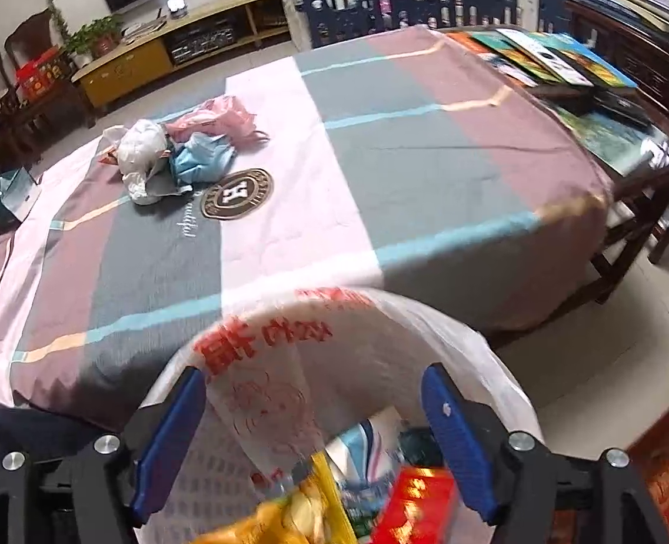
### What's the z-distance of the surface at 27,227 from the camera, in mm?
436 millimetres.

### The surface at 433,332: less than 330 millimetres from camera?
Yes.

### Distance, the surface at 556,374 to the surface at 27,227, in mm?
1011 millimetres.

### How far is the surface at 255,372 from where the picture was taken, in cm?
28.3 centimetres.

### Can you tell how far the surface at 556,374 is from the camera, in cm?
61.0 centimetres.

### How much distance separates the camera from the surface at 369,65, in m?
0.516 metres.

